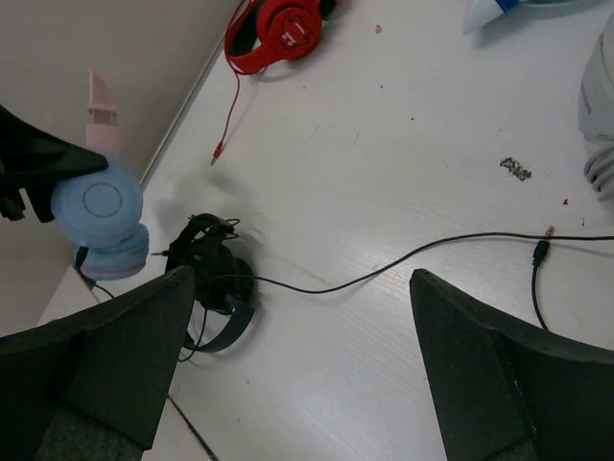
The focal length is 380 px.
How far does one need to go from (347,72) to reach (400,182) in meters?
0.184

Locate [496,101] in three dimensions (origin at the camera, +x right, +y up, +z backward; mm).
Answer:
(172, 120, -354)

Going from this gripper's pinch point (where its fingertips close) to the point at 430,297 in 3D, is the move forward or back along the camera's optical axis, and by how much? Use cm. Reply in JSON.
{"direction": "back", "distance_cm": 2.5}

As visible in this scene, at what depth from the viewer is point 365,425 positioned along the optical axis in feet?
1.057

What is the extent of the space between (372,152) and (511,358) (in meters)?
0.359

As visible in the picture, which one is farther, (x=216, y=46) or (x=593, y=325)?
(x=216, y=46)

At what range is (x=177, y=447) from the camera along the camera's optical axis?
42.0 centimetres

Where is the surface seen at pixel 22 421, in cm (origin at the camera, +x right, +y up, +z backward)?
(-5.0, -3.3, -6.4)

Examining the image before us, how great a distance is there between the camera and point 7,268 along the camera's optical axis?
63.7 cm

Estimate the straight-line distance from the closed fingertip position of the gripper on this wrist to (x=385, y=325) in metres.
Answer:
0.217

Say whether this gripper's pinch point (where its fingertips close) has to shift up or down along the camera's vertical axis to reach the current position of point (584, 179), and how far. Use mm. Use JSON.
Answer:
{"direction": "up", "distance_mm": 57}

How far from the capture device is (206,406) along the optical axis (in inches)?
16.68

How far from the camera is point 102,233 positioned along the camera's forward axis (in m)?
0.360

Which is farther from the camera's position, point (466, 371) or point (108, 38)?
point (108, 38)

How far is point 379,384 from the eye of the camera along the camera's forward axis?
1.073ft

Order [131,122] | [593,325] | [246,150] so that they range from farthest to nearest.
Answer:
1. [131,122]
2. [246,150]
3. [593,325]

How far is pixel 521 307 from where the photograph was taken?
0.944 ft

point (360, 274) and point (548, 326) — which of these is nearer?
point (548, 326)

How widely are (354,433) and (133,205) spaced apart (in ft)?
0.984

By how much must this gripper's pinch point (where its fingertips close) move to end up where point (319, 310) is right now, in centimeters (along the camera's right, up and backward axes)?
(1.1, -6.5, -23.5)

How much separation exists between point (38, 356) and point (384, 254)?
12.64 inches

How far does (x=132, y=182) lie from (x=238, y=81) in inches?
9.97

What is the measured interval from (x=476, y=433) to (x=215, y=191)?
501 millimetres

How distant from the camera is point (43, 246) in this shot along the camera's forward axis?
0.659m

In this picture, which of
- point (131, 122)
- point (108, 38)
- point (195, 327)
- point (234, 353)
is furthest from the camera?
point (131, 122)

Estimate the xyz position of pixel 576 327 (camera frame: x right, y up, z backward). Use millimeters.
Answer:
(186, -71, -265)

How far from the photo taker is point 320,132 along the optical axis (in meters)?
0.468
